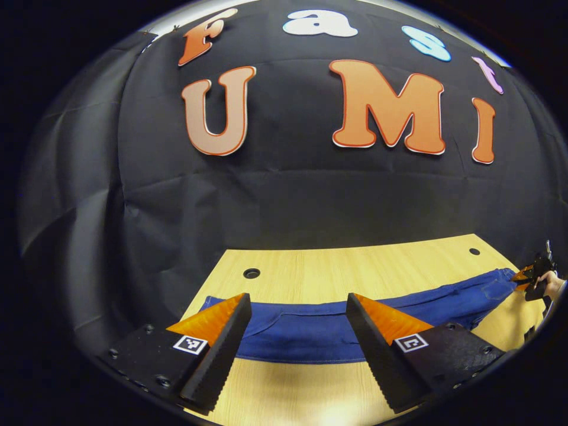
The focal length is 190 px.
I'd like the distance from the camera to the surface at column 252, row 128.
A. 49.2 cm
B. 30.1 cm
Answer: A
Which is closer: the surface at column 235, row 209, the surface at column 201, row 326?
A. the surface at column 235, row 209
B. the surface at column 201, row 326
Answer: B
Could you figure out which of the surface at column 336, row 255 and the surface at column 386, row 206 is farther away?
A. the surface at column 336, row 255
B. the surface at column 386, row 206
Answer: A
